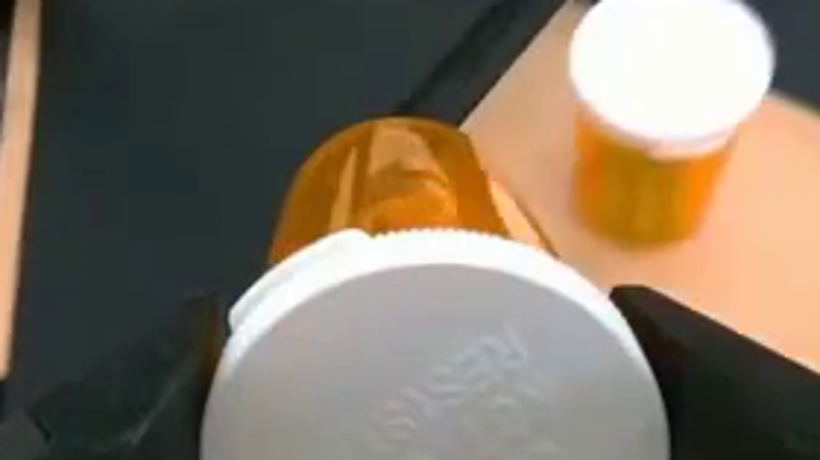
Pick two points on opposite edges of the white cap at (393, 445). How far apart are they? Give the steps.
Physical span ≈ 4.4 cm
Edge pixels: (203, 445), (666, 445)
Span in pixels = 666 - 203 = 463 px
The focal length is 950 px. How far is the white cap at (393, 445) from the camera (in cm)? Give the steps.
Distance from the camera = focal length * physical span / span in pixels = 950 * 4.4 / 463 = 9.0 cm
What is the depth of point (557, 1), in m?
0.309
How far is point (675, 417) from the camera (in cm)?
8.8
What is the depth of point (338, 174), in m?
0.126
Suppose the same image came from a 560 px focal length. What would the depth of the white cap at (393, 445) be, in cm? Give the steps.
Distance from the camera = focal length * physical span / span in pixels = 560 * 4.4 / 463 = 5.3 cm
